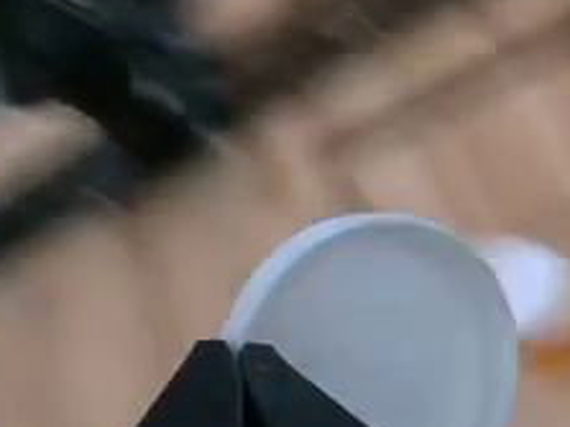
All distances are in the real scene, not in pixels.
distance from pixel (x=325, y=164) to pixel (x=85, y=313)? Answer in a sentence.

It comes to 0.222m.

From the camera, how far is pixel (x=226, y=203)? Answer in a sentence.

That's 0.633m.

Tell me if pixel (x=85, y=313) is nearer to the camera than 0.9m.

yep

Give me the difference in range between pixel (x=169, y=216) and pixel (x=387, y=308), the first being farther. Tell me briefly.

Just about 0.535m.

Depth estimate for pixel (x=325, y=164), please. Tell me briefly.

Approximately 0.607m.

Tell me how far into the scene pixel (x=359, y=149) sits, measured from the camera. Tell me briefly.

Maybe 0.600m.

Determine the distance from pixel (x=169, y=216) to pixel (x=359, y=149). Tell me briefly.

Roughly 0.159m in a straight line.

